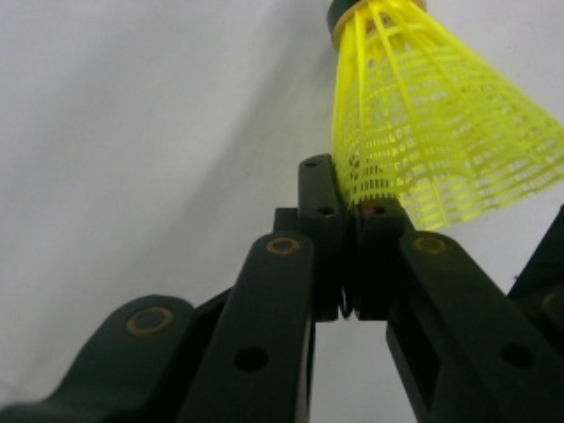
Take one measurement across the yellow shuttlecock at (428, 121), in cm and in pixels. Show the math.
True size ≈ 4.8 cm
Opposite edges: (359, 202), (481, 60)
Size in the image = √((481 − 359)² + (202 − 60)²) = 187 px
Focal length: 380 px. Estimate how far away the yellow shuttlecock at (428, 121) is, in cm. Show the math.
Distance from the camera = focal length × true size / size in the image = 380 × 4.8 / 187 = 9.8 cm
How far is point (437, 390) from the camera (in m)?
0.064
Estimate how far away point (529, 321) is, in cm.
5.9
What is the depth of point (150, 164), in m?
0.127
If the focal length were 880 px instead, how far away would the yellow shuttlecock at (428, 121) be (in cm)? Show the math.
Distance from the camera = focal length × true size / size in the image = 880 × 4.8 / 187 = 22.6 cm
